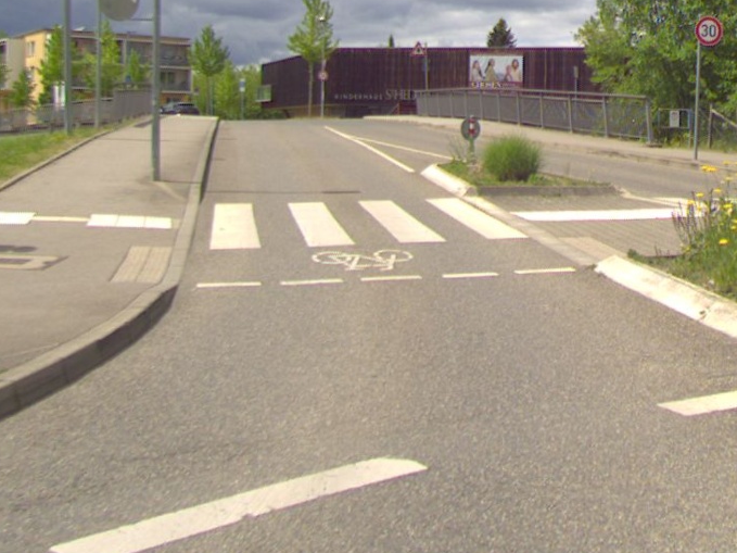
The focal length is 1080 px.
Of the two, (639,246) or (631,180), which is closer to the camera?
(639,246)

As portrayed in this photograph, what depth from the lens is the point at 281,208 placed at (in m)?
14.7

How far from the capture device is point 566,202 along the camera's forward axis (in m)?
15.0

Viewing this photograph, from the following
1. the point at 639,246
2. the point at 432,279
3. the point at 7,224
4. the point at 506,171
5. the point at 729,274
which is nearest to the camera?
the point at 729,274

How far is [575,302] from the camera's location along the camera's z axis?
326 inches

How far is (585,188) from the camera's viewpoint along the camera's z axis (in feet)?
53.6

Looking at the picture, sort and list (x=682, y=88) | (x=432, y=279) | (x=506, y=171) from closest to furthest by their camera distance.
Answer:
1. (x=432, y=279)
2. (x=506, y=171)
3. (x=682, y=88)

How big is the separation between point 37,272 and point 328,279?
2.40 m

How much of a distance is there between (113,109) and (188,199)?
16840 millimetres

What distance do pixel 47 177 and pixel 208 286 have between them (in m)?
7.95

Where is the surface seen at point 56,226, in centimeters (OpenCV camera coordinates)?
(-329, -55, 1221)

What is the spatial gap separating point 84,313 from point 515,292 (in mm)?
3284

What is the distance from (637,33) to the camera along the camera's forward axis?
1285 inches

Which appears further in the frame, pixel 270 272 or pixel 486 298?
pixel 270 272

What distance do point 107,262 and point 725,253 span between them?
5.42m

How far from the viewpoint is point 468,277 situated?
9.56m

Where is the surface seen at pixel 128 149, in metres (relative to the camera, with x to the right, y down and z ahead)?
(-4.60, -2.42, 21.78)

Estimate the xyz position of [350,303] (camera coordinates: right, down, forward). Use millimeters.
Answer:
(-121, 187, 8357)

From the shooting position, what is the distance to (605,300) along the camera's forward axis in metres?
8.33

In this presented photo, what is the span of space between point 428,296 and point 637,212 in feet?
20.7

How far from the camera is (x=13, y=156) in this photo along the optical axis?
60.5 feet

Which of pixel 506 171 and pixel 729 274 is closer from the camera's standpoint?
pixel 729 274

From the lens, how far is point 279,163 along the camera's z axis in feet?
69.6
